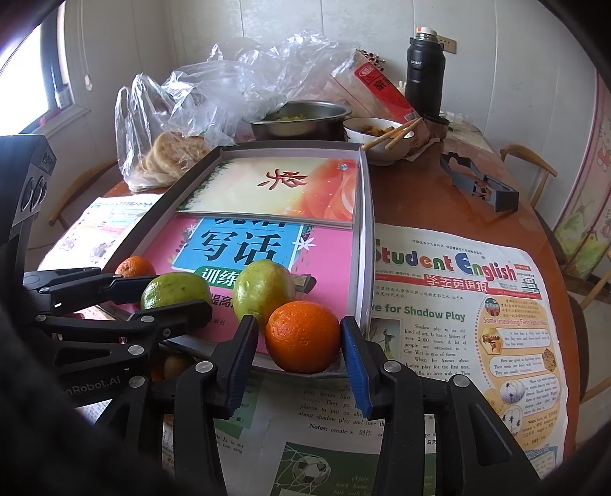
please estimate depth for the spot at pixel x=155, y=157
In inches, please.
Roughly 11.6in from the viewpoint.
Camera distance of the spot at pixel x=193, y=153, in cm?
Roughly 31.4cm.
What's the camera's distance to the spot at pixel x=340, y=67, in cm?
Approximately 35.0cm.
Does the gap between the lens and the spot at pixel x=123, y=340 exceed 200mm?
no
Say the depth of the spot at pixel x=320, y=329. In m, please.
Close to 0.102m.
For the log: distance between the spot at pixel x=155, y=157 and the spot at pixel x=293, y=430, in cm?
Just about 39.2cm.
